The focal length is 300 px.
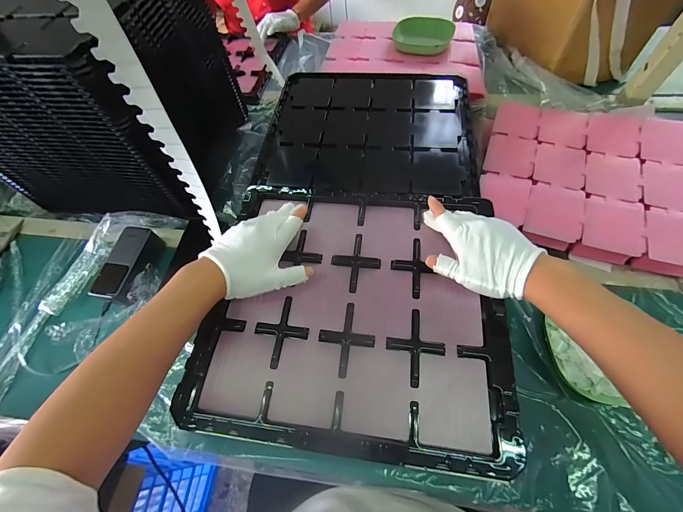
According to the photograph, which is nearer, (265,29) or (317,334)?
(317,334)

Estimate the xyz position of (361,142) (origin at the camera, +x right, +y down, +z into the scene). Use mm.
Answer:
(36, -208, 553)

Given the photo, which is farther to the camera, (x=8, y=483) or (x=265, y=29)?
(x=265, y=29)

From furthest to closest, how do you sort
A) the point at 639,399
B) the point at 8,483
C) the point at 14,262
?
the point at 14,262 → the point at 639,399 → the point at 8,483

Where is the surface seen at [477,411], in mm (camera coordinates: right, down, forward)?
(143, 164, 317)

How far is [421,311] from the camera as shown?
1.226 feet

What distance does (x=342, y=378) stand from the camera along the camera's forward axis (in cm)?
34.4

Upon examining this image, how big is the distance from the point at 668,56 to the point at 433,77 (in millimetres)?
449

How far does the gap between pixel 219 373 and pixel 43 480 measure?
0.156 meters

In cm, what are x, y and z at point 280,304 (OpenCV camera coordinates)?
(-7.9, 6.3, 39.1)

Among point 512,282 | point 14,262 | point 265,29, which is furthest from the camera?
point 265,29

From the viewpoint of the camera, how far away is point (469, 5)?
6.019 feet

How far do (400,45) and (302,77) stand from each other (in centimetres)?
27.7

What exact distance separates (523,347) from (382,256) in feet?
0.790

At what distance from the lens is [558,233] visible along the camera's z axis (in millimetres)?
473

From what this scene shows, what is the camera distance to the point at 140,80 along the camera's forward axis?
266 millimetres

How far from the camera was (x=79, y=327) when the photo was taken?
461 millimetres

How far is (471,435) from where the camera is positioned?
308 mm

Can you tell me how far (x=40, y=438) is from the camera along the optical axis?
24.5cm

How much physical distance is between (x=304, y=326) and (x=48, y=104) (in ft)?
1.462

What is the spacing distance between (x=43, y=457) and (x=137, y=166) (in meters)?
0.407

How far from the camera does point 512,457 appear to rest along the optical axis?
0.289m

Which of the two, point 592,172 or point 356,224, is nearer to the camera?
point 356,224
